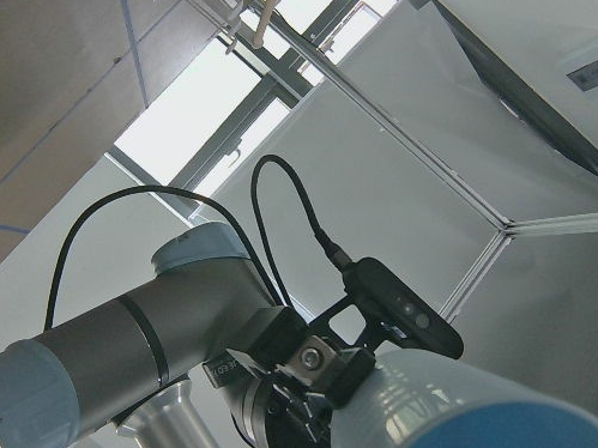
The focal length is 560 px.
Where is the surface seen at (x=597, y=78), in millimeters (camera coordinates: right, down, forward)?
(1367, -668, 2562)

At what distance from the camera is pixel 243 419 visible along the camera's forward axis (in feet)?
1.308

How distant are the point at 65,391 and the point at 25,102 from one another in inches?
20.83

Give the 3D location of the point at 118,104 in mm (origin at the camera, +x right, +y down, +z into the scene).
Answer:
(-366, -241, 1114)

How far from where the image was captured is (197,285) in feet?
1.417

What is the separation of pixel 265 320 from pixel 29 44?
1.854 feet

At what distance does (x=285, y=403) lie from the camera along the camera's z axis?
0.968 feet

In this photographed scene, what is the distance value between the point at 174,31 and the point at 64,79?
33.3 cm

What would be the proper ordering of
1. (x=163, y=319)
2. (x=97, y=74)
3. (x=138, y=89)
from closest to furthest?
1. (x=163, y=319)
2. (x=97, y=74)
3. (x=138, y=89)

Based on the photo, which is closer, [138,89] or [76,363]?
[76,363]

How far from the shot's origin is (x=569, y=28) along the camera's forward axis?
2514 millimetres

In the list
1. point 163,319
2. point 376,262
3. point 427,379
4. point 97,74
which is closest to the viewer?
point 427,379

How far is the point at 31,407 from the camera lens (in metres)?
0.350

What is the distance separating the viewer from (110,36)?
0.833 metres

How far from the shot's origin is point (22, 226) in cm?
117.3

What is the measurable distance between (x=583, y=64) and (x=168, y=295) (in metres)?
2.672

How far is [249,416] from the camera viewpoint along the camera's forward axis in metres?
0.379

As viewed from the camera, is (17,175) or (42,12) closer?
(42,12)

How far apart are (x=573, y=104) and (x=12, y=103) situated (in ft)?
9.507

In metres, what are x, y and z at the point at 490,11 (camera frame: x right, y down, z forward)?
(0.955, -1.061, 2.770)

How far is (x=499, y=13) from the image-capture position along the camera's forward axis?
108.14 inches

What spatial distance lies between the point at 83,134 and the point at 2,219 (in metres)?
0.218
